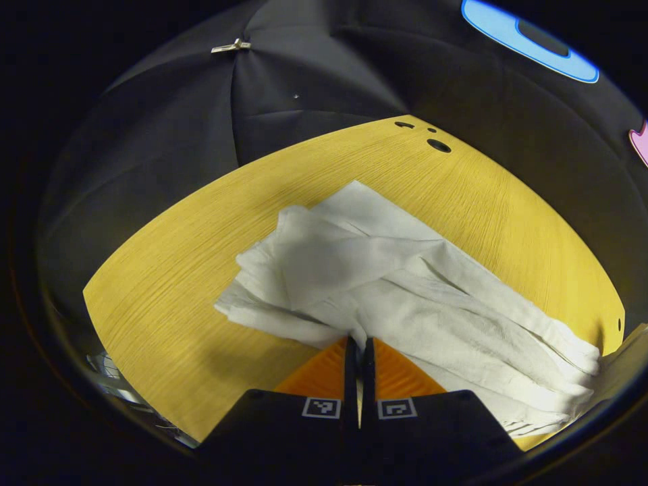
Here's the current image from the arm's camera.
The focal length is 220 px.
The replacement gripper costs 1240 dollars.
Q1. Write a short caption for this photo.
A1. Gripper above a crumpled white cloth

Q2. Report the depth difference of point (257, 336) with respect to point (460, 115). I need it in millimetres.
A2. -193

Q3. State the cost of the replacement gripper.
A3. The replacement gripper costs 1240 dollars.

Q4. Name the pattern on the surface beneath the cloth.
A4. Wood grain

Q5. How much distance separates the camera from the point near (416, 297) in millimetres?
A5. 141

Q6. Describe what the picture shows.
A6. A gripper with black and orange jaws reaches towards a crumpled white cloth on a yellowish wood-grain surface, with black fabric behind it.

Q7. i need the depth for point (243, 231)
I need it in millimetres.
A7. 182

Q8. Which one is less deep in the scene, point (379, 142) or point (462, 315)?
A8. point (462, 315)

